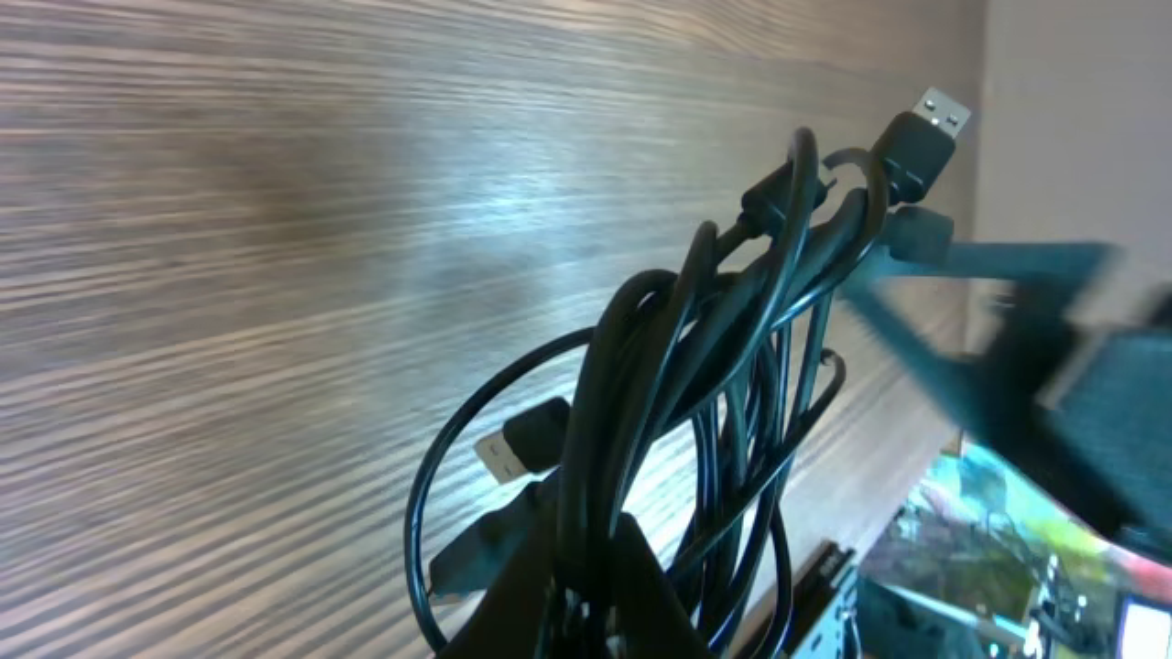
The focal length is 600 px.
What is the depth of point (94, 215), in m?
0.124
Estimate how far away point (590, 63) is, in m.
0.221
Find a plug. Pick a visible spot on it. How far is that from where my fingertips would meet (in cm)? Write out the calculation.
Where the fingertips would meet: at (581, 541), depth ≈ 9.5 cm
Plug: at (912, 149), depth ≈ 12.2 cm
Forward = object depth - fingertip depth = 12.2 - 9.5 = 2.7 cm
Right of the fingertips ≈ 6.8 cm
Down from the fingertips ≈ -7.1 cm
Total distance = sqrt(forward^2 + right^2 + down^2) = sqrt(2.7^2 + 6.8^2 + (-7.1)^2) = 10.2 cm
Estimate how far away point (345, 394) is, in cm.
16.8
